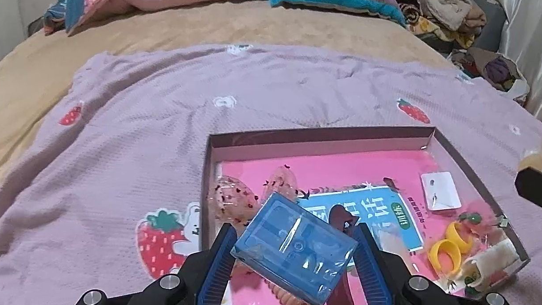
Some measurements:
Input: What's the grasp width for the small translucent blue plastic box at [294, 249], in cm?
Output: I'd say 4.0 centimeters.
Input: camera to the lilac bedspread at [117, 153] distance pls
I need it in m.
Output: Around 0.274 meters.
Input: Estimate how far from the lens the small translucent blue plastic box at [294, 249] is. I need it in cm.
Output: 9.8 centimeters or so.
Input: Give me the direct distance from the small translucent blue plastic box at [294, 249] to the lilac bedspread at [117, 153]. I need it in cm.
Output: About 27.6 centimeters apart.
